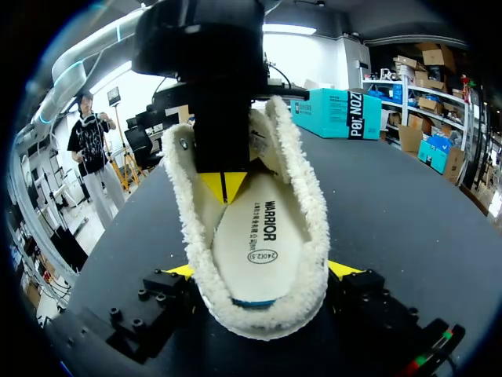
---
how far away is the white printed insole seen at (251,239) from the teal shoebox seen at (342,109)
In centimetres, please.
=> Somewhere around 44.5 centimetres.
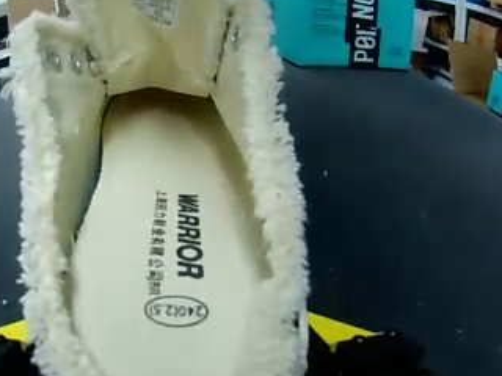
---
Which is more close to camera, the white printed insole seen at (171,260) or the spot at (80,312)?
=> The spot at (80,312) is closest.
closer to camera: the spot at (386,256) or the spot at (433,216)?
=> Closer: the spot at (386,256)
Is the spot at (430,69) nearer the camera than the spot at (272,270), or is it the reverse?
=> Looks like the spot at (272,270).
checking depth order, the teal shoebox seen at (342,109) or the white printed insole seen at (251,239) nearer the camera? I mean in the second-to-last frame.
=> The white printed insole sits closer.
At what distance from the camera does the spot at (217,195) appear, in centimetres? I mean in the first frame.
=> Close to 14.3 centimetres.
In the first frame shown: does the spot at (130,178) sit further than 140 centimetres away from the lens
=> Yes
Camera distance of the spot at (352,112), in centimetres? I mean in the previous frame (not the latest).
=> 36.8 centimetres, roughly.
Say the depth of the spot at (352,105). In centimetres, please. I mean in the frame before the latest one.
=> Looks like 35.6 centimetres.
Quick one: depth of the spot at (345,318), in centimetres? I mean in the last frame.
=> Looks like 11.7 centimetres.
